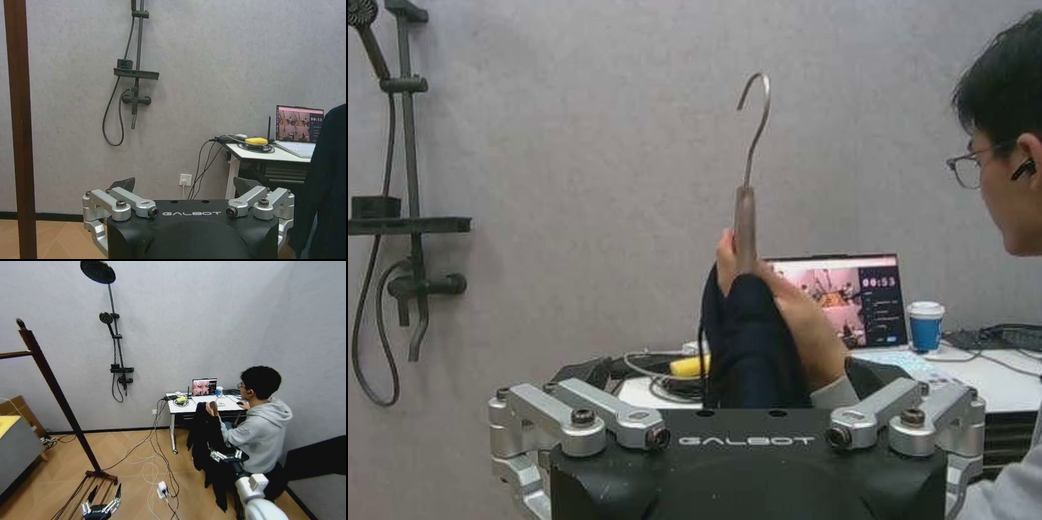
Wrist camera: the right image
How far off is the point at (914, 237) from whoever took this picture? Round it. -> Approx. 4 feet
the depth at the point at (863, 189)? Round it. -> Approx. 4 feet
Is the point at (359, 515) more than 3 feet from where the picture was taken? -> Yes
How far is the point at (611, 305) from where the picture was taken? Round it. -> Approx. 4 feet
